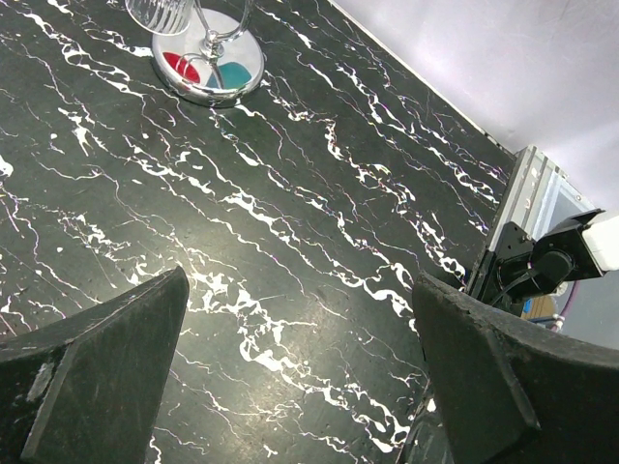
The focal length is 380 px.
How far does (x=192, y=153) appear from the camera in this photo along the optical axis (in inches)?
17.55

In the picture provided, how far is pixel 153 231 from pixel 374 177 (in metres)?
0.302

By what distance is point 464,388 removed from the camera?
101 mm

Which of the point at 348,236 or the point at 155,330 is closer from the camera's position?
the point at 155,330

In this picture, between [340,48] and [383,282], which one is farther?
[340,48]

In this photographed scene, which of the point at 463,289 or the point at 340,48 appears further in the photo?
the point at 340,48

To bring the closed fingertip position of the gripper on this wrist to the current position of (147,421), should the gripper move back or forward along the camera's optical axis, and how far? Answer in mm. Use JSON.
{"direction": "back", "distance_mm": 35}

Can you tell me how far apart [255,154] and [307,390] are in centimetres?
28.3

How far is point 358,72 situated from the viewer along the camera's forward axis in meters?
0.596

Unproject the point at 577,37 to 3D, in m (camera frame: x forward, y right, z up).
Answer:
(0.533, 0.391, 0.280)

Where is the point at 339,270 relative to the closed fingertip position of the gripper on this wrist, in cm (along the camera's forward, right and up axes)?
(31.5, 4.7, -2.5)

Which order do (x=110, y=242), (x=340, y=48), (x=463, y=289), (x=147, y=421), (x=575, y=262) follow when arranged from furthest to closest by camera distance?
1. (x=340, y=48)
2. (x=463, y=289)
3. (x=575, y=262)
4. (x=110, y=242)
5. (x=147, y=421)

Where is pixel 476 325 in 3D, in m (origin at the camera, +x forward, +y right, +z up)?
(0.094, 0.043, -0.023)

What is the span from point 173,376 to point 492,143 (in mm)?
621

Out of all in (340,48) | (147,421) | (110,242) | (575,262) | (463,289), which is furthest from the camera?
(340,48)

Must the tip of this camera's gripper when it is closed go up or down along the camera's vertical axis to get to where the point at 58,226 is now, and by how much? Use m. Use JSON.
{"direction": "up", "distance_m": 0.026}

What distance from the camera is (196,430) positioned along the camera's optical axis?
0.351 metres

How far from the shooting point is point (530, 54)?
0.577m

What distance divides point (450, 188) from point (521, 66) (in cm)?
22.9

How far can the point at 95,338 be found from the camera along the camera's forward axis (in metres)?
0.085

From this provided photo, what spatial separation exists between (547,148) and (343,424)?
1.971 ft

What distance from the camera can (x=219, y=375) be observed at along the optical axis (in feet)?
1.229

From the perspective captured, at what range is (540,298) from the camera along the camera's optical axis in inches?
22.41

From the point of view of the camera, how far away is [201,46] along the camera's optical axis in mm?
471

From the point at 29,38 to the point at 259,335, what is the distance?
1.376 ft

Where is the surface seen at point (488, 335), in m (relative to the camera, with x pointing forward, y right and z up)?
(0.088, 0.043, -0.024)

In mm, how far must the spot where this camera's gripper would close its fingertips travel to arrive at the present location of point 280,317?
279
